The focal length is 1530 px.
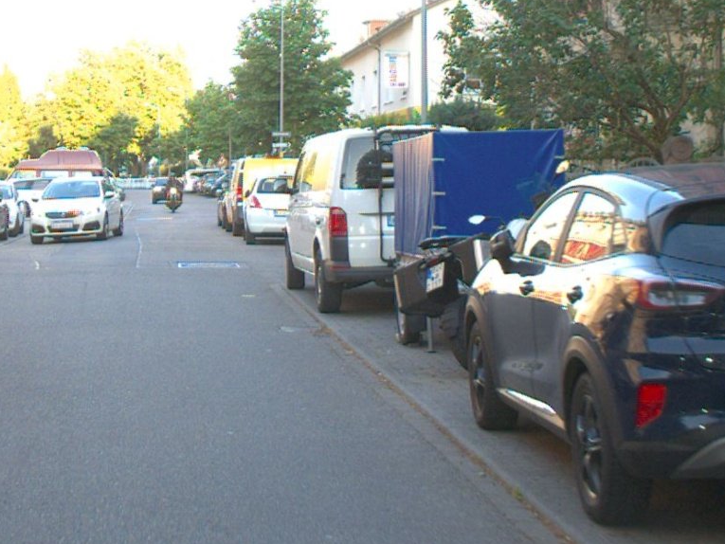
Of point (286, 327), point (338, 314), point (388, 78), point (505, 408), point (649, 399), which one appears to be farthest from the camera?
point (388, 78)

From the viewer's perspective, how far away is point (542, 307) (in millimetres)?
8146

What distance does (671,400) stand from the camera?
6.54 m

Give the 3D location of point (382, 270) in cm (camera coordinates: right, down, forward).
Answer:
(21, -2, 1673)

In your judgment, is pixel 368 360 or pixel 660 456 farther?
pixel 368 360

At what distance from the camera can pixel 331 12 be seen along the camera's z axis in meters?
68.9

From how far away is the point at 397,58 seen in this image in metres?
66.6

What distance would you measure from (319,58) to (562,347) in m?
61.1

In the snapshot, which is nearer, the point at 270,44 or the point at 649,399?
the point at 649,399

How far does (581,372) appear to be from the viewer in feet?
24.1

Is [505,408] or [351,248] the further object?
[351,248]

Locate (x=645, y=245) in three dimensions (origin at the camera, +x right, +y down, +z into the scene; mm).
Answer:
(1235, -113, 6904)

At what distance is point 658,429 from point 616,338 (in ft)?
1.36

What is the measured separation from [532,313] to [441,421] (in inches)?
78.8

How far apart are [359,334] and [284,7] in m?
54.4

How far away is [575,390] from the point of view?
6583 millimetres

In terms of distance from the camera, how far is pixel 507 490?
7.84 meters

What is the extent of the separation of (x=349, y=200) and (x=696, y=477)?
34.4 ft

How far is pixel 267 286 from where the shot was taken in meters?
21.5

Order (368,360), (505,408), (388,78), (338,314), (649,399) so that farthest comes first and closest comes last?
(388,78) > (338,314) > (368,360) > (505,408) > (649,399)

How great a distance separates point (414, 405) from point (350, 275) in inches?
239

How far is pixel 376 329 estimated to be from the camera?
51.3 feet

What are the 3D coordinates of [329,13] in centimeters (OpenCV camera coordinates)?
(-150, -1115, 6906)
